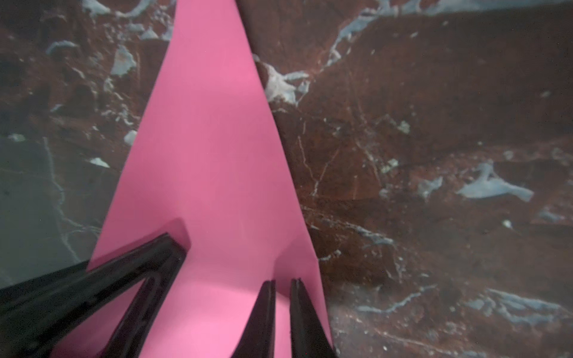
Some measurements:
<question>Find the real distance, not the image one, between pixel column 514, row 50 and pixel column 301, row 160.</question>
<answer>approx. 8.3 cm</answer>
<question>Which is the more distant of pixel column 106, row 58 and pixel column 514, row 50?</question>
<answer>pixel column 106, row 58</answer>
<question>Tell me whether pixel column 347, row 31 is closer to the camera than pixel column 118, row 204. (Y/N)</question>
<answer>Y</answer>
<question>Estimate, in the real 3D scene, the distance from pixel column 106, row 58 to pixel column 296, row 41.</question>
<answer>approx. 8.8 cm</answer>
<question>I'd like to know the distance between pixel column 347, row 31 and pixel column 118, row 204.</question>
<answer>approx. 13.3 cm</answer>
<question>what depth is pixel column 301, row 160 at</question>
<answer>approx. 8.9 cm</answer>
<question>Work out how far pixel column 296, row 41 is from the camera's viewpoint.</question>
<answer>approx. 8.0 cm</answer>
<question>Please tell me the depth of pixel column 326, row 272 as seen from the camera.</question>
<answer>approx. 9.8 cm</answer>
